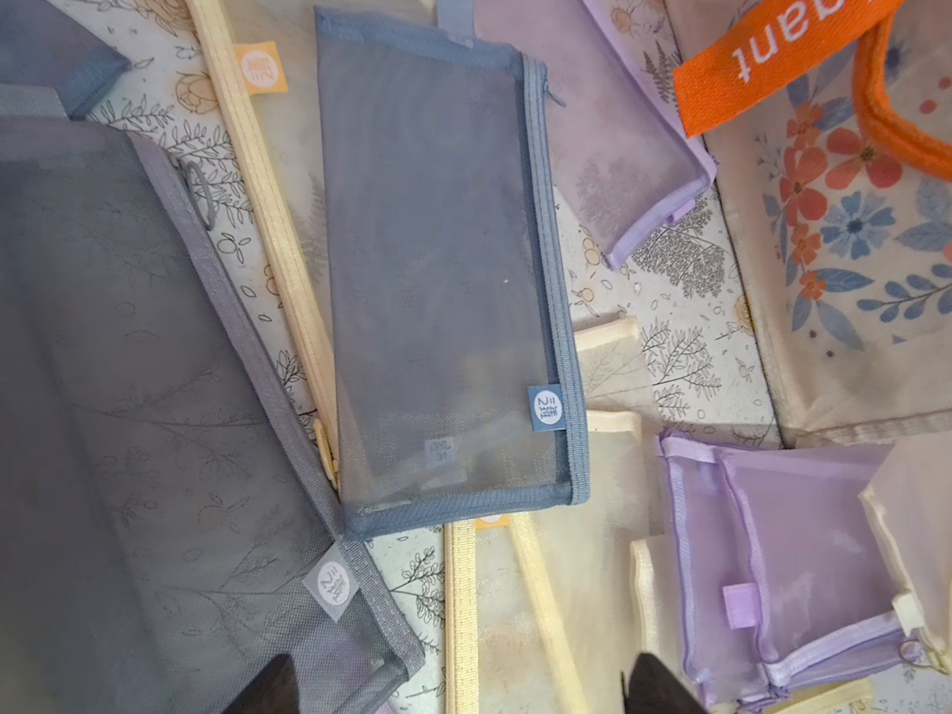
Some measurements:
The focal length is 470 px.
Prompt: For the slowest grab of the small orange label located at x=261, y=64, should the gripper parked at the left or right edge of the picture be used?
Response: right

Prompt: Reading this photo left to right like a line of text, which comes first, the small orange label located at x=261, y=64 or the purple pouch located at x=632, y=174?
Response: the small orange label

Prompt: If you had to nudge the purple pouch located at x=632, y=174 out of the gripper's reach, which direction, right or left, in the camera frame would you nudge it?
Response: right

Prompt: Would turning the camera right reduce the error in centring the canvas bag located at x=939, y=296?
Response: yes

